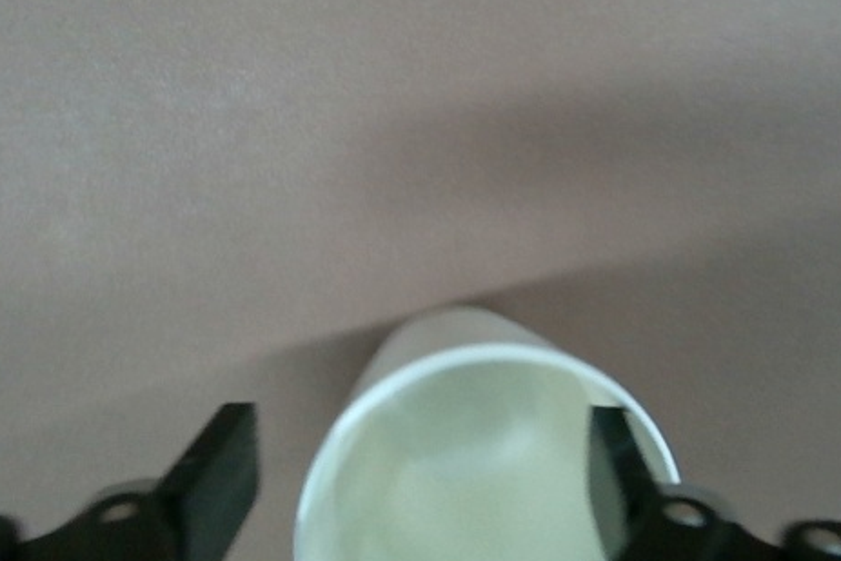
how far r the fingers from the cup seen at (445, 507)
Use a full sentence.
The cup seen at (445, 507) is located 4.0 centimeters from the end effector's fingertips.
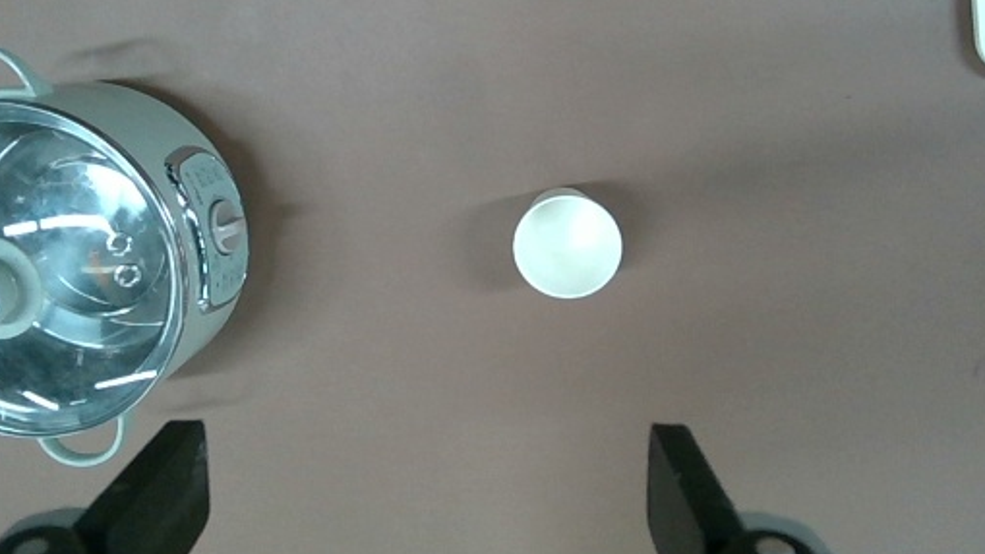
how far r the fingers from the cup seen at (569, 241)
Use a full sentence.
The cup seen at (569, 241) is located 38.3 centimeters from the end effector's fingertips.
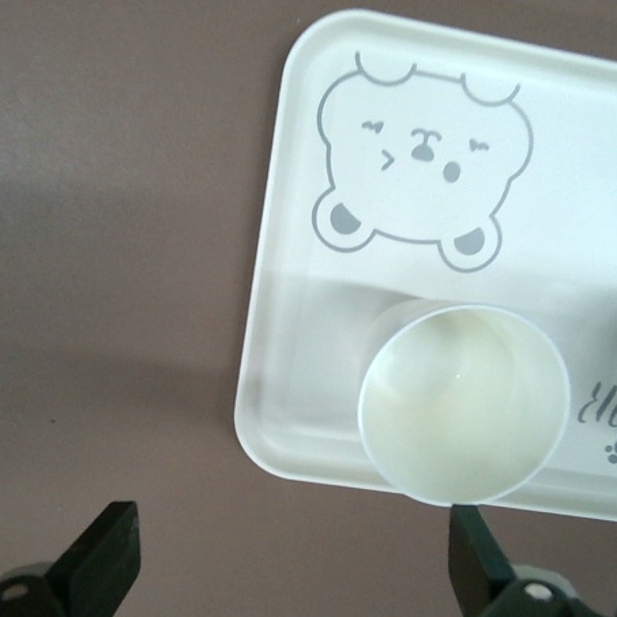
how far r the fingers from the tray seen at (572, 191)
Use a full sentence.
The tray seen at (572, 191) is located 20.2 centimeters from the end effector's fingertips.
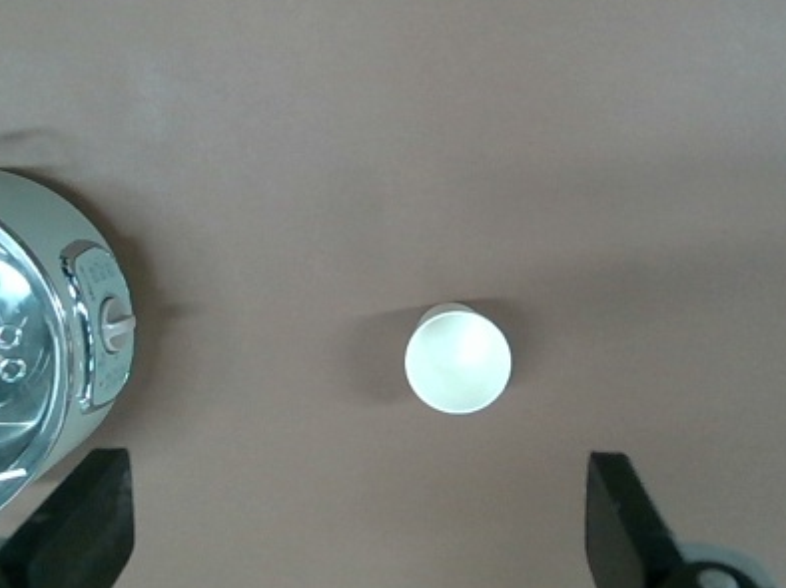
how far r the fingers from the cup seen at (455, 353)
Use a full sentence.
The cup seen at (455, 353) is located 40.6 centimeters from the end effector's fingertips.
